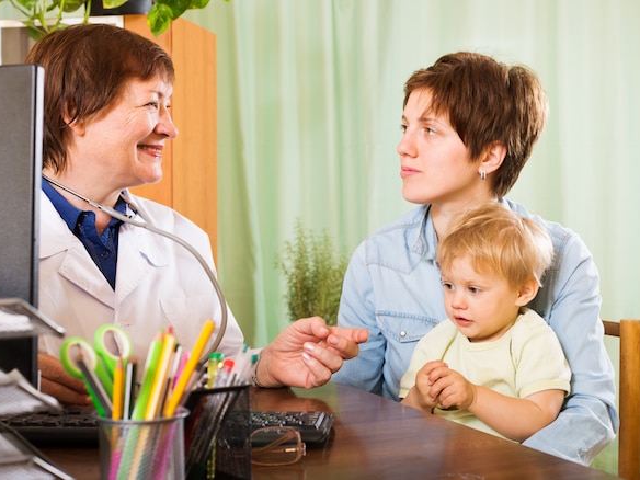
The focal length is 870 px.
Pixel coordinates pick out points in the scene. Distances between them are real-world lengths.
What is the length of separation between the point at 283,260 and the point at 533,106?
202 centimetres

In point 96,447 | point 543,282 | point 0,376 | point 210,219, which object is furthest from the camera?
point 210,219

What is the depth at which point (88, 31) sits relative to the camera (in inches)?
68.3

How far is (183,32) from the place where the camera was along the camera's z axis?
3.06 meters

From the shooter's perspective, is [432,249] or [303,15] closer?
[432,249]

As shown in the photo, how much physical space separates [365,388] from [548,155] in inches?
82.2

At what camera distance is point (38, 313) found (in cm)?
62

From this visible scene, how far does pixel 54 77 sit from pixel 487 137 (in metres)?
0.87

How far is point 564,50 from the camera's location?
11.5 ft

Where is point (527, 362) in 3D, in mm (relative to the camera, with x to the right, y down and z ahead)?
(359, 211, 1510)

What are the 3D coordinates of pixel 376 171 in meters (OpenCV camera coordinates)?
(0.24, -0.29, 3.67)

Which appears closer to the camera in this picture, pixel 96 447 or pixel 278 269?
pixel 96 447

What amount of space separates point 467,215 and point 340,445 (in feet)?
2.54

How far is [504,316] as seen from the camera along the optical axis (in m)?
1.57

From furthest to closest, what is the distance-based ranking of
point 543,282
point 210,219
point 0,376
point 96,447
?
point 210,219 > point 543,282 > point 96,447 > point 0,376

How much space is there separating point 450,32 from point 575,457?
2.52 metres

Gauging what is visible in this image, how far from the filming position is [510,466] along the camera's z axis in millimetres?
861

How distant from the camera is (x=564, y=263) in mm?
1643

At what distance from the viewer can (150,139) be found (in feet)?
5.84

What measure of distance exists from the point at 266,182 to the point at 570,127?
128cm

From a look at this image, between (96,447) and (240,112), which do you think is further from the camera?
(240,112)

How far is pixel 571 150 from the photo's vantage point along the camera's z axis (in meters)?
3.52

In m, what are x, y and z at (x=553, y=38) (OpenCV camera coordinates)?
(0.95, -0.81, 3.53)
